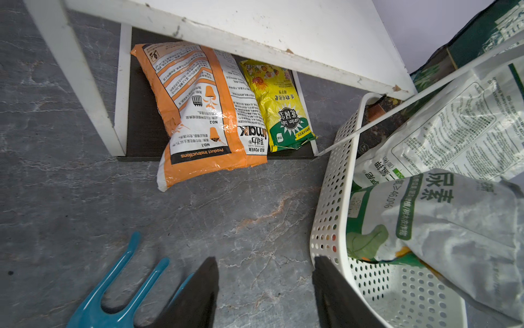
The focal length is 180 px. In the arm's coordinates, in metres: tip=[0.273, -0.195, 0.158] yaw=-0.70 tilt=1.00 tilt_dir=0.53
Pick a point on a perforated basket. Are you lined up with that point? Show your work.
Perforated basket: pixel (402, 293)
Going straight down, the gripper lands at: (205, 261)
Gap right in the picture ≈ 0.328 m
Gap up in the picture ≈ -0.048 m
Picture right, in the arm's axes = (cos(yaw), sin(yaw)) = (cos(-0.70), sin(-0.70)) = (0.765, -0.644)
Picture up, in the arm's axes = (-sin(yaw), cos(yaw)) = (0.644, 0.765)
Move = gap right × picture right + gap up × picture up = 0.328 × (0.765, -0.644) + (-0.048) × (0.644, 0.765) = (0.220, -0.248) m
Target = tip + move = (0.273, -0.195) + (0.220, -0.248) = (0.493, -0.443) m
Length of the move = √(0.220² + (-0.248)²) = 0.332 m
Lined up (within 0.02 m)? 0.332 ≥ 0.02, so no
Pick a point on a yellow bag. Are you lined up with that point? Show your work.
Yellow bag: pixel (268, 79)
Going straight down, the gripper lands at: (205, 261)
Gap right in the picture ≈ 0.051 m
Gap up in the picture ≈ 0.235 m
Picture right, in the arm's axes = (cos(yaw), sin(yaw)) = (cos(-0.70), sin(-0.70)) = (0.765, -0.644)
Picture up, in the arm's axes = (-sin(yaw), cos(yaw)) = (0.644, 0.765)
Move = gap right × picture right + gap up × picture up = 0.051 × (0.765, -0.644) + 0.235 × (0.644, 0.765) = (0.190, 0.147) m
Target = tip + move = (0.273, -0.195) + (0.190, 0.147) = (0.463, -0.048) m
Length of the move = √(0.190² + 0.147²) = 0.240 m
Lined up (within 0.02 m)? 0.240 ≥ 0.02, so no
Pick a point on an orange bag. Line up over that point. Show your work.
Orange bag: pixel (206, 101)
Going straight down, the gripper lands at: (205, 261)
Gap right in the picture ≈ -0.034 m
Gap up in the picture ≈ 0.140 m
Picture right, in the arm's axes = (cos(yaw), sin(yaw)) = (cos(-0.70), sin(-0.70)) = (0.765, -0.644)
Picture up, in the arm's axes = (-sin(yaw), cos(yaw)) = (0.644, 0.765)
Move = gap right × picture right + gap up × picture up = -0.034 × (0.765, -0.644) + 0.140 × (0.644, 0.765) = (0.064, 0.129) m
Target = tip + move = (0.273, -0.195) + (0.064, 0.129) = (0.337, -0.066) m
Length of the move = √(0.064² + 0.129²) = 0.144 m
Lined up already (within 0.02 m)? 0.144 ≥ 0.02, so no
